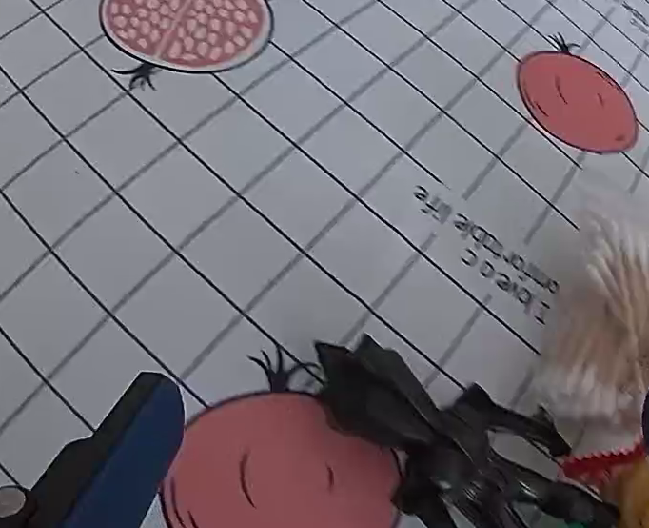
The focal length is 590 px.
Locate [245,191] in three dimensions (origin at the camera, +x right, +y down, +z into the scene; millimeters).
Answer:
(-27, -24, 198)

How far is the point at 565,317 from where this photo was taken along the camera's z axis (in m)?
0.193

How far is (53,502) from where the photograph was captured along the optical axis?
0.074 m

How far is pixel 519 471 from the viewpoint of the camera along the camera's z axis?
0.163 metres

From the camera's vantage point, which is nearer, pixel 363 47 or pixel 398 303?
pixel 398 303

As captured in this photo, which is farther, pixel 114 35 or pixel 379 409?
pixel 114 35

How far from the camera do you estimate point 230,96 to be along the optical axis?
0.210m

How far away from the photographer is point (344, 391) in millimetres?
157

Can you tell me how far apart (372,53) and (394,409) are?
0.150 meters

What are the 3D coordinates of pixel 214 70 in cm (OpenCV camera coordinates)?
(-4.4, -7.3, 21.3)

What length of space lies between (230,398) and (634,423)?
0.129 meters

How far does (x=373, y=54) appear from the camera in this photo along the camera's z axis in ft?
0.768

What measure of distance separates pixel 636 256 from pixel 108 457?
0.172 meters

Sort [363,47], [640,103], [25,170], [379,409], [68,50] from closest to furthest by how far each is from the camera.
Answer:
[379,409] < [25,170] < [68,50] < [363,47] < [640,103]

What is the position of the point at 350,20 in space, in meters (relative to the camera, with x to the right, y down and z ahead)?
(0.009, -0.105, 0.238)

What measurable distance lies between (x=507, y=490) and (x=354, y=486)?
46mm

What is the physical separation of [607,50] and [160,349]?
27.0 cm

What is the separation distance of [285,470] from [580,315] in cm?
11.0

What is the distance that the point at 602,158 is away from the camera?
0.244 meters

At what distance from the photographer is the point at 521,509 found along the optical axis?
0.170m

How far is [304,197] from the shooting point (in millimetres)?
202

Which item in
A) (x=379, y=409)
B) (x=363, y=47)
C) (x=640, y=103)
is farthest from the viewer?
(x=640, y=103)

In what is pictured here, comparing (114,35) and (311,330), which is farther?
(114,35)
